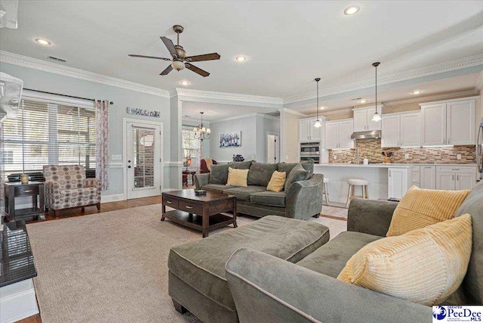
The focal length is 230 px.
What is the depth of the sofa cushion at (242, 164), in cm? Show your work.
Endpoints: (235, 164), (251, 164)
Physical size ~ 35.3 cm
Size in pixels = 251 - 235 = 16 px
Distance from the camera = focal length * physical size / size in pixels = 230 * 35.3 / 16 = 507.4 cm
